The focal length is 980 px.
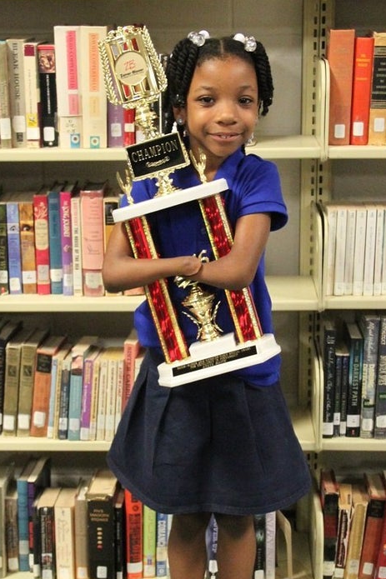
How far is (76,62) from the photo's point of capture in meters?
2.22

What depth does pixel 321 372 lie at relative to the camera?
7.50 ft

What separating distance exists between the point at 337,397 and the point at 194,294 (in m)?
0.72

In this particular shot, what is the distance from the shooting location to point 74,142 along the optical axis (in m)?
2.26

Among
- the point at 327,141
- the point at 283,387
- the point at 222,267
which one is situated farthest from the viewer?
the point at 283,387

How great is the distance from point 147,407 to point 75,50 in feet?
2.72

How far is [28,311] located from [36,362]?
0.41 ft

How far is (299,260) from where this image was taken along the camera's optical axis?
256 centimetres

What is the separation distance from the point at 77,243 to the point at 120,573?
84cm

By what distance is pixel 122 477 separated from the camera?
201 cm

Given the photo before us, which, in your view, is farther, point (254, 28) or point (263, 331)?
point (254, 28)

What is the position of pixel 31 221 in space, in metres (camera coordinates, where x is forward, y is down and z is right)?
(2.33, -0.16, -0.38)

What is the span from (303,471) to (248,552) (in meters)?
0.21

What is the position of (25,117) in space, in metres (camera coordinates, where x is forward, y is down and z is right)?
(2.27, -0.39, -0.38)

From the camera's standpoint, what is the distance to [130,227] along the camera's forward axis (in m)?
1.76

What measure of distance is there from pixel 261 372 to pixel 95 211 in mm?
643

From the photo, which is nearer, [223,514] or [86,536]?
[223,514]

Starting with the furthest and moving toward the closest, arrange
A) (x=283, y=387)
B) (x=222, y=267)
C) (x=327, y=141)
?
(x=283, y=387) > (x=327, y=141) > (x=222, y=267)

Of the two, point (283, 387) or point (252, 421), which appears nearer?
point (252, 421)

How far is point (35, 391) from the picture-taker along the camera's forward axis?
240 cm

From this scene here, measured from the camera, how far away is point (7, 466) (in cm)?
258

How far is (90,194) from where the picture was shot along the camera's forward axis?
7.54ft

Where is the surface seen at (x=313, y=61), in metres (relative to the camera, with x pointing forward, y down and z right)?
(2.39, -0.55, 0.29)
